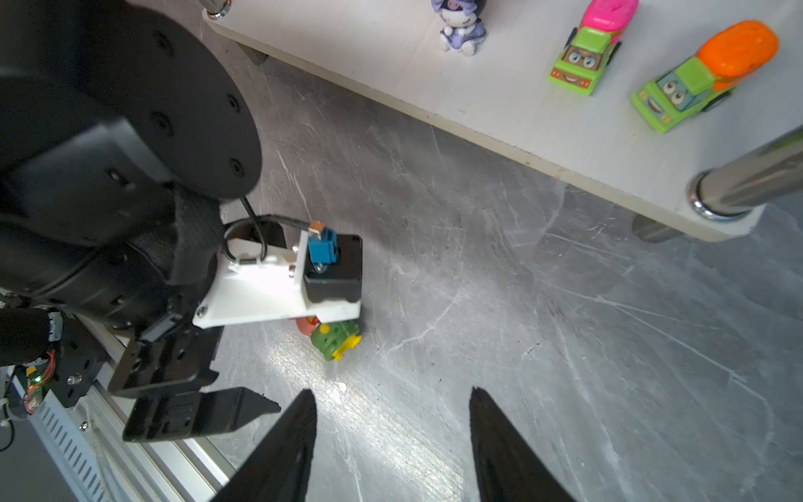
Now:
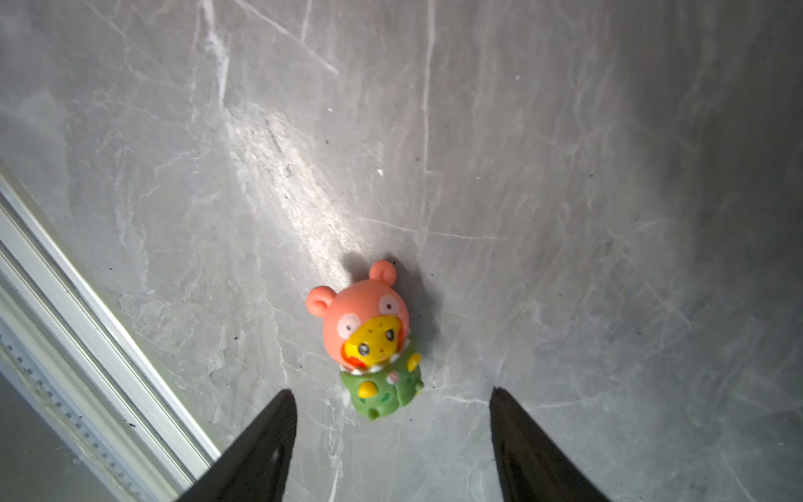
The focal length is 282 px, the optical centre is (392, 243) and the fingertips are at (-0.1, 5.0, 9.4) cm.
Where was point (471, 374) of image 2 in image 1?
[392, 325]
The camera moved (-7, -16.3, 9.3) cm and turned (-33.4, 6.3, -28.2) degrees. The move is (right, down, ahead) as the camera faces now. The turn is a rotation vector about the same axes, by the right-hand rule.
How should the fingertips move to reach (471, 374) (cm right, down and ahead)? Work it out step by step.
In image 1: (392, 325)
Lens distortion: small
Without the rotation = (392, 325) rotated by (33.4, -6.3, 28.2) degrees = (363, 144)
Shift in y = 144 - 374 = -230 px
Pixels from centre = 144 - 243 = -99 px
Depth = (focal length · move down - pixels from centre · move ahead) / shift = (282 · (-16.3) - (-99) · 9.3) / (-230) = (-4596.6 - (-920.7)) / (-230) = -3675.9 / (-230) = 16.0 cm
Right of the camera ≈ 4.5 cm
Down from the camera ≈ 7.0 cm
From the fingertips = (right, down, depth) - fingertips = (4.5, 7.0, 16.0) - (-0.1, 5.0, 9.4) = (4.6, 2.0, 6.6) cm
Would the fingertips close on that exact spot? no
